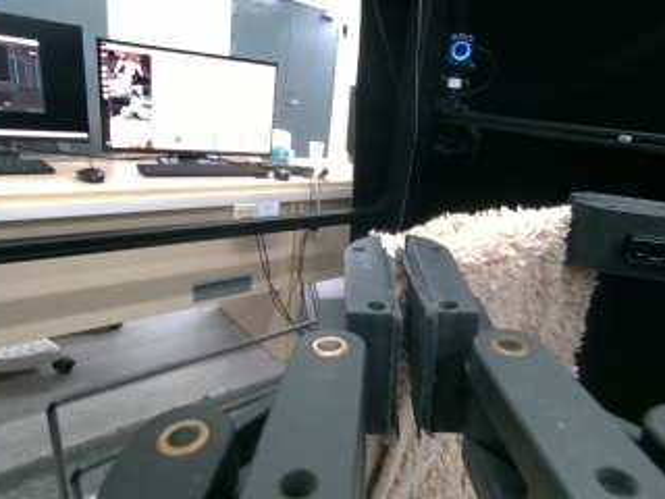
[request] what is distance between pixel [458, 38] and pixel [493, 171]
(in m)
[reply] The 3D distance between pixel [458, 38] and pixel [493, 171] comes to 0.41 meters.
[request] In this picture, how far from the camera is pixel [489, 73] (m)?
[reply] Pixel [489, 73] appears at a camera distance of 1.32 meters.
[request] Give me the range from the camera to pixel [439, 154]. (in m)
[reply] The camera is separated from pixel [439, 154] by 1.45 meters.
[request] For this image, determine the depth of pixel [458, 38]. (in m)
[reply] Pixel [458, 38] has a depth from the camera of 1.31 meters.
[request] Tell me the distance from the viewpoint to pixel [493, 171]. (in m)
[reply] The camera sees pixel [493, 171] at a depth of 1.37 meters.
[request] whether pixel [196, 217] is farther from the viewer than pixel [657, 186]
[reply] Yes.
